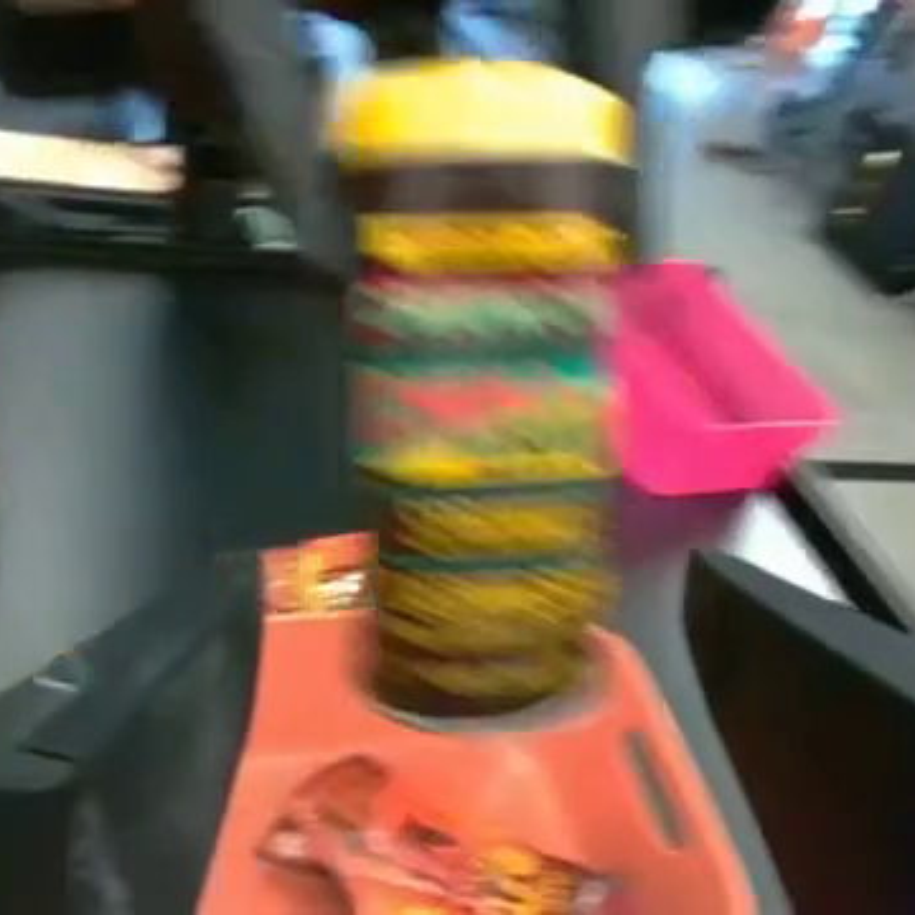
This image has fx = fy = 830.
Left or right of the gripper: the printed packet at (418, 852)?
Easy: left.
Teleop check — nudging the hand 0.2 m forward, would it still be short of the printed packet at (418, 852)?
No.
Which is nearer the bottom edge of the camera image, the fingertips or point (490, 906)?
Point (490, 906) is nearer the bottom of the camera image than the fingertips.
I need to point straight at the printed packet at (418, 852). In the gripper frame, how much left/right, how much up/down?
Move 0.012 m to the left and 0.181 m down.
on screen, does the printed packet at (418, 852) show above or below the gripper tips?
In the 2D image, the printed packet at (418, 852) is below the gripper tips.
